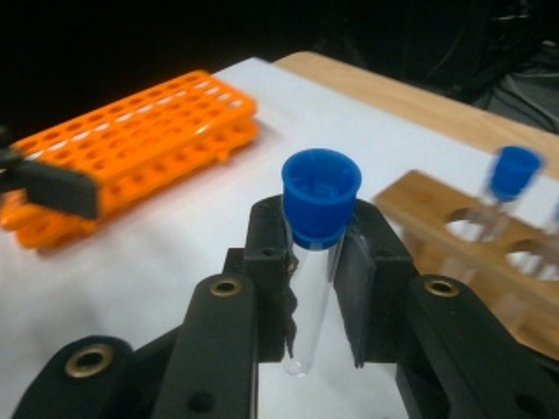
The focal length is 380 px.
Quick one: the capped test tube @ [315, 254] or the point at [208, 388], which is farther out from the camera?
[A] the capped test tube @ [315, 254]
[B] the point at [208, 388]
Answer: A
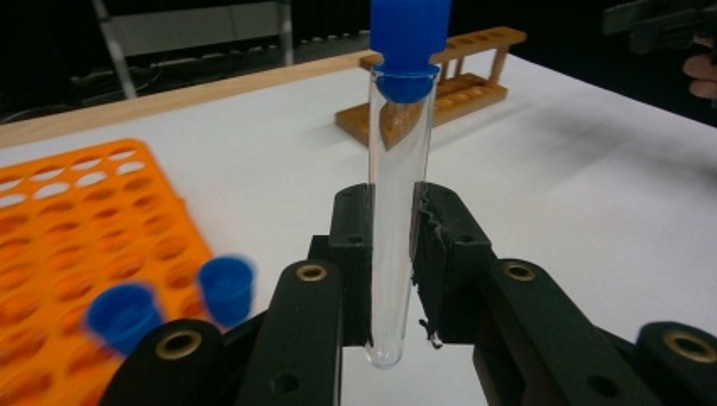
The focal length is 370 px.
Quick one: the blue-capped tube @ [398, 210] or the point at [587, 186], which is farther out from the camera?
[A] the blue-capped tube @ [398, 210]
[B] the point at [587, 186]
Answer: B
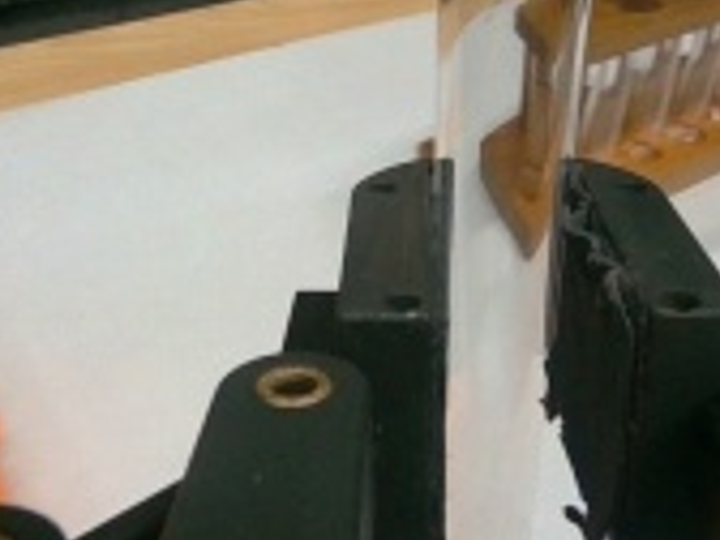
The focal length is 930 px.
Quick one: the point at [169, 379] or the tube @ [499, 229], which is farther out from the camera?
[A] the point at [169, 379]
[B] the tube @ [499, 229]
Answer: A
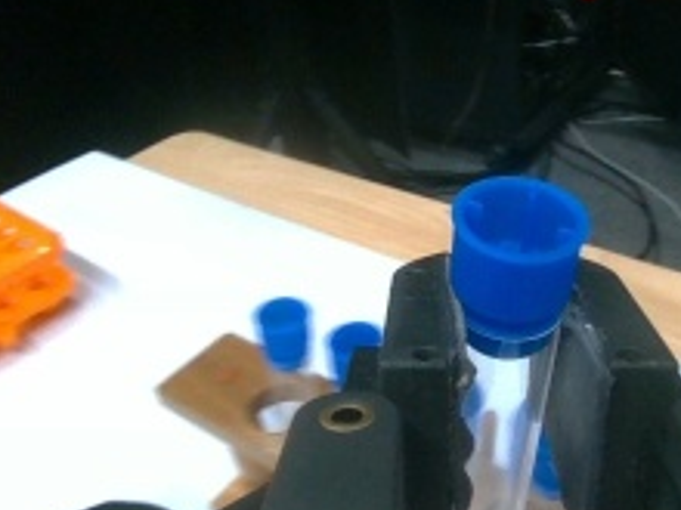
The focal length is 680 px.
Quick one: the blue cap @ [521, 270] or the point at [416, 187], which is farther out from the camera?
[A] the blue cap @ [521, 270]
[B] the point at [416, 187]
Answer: B
